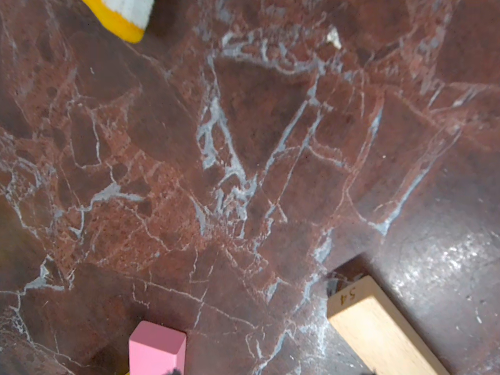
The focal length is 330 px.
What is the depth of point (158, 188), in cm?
16.1
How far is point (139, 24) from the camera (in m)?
0.119
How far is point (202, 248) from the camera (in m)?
0.170
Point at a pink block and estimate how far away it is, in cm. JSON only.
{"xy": [157, 344], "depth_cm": 18.6}
